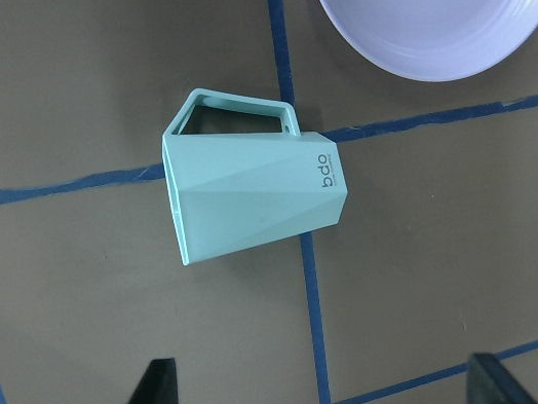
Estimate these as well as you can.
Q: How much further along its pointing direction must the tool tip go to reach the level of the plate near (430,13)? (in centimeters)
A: 20.6
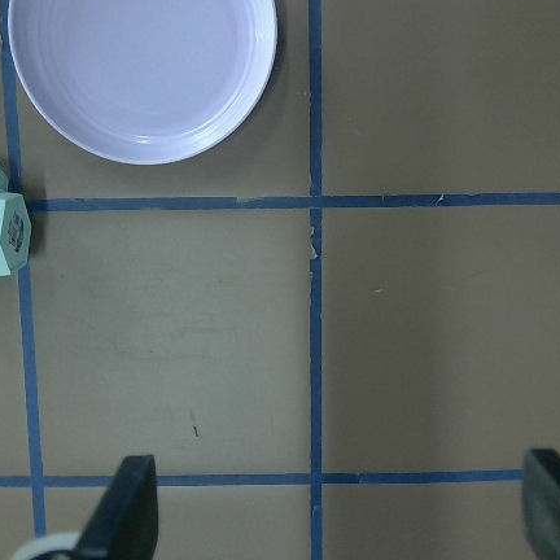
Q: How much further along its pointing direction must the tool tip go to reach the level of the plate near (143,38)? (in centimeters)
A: 32.9
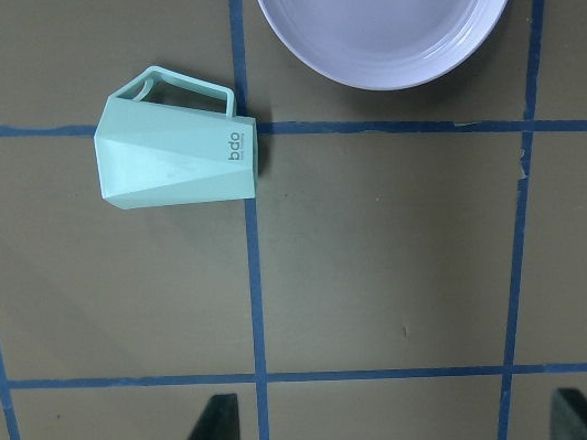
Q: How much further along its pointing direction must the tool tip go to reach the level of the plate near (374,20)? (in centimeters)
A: 27.2
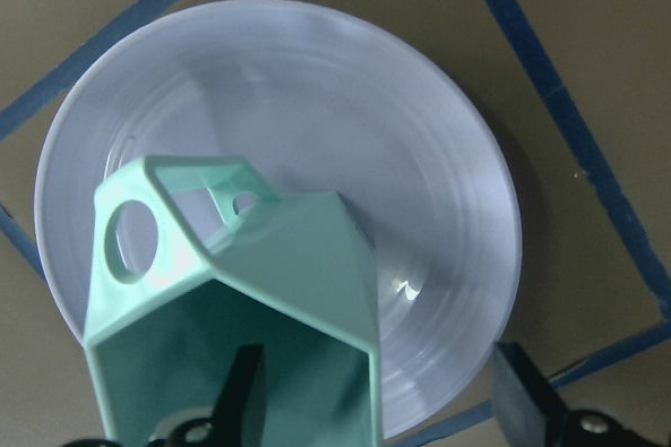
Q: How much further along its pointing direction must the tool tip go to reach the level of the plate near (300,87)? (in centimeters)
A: 5.8
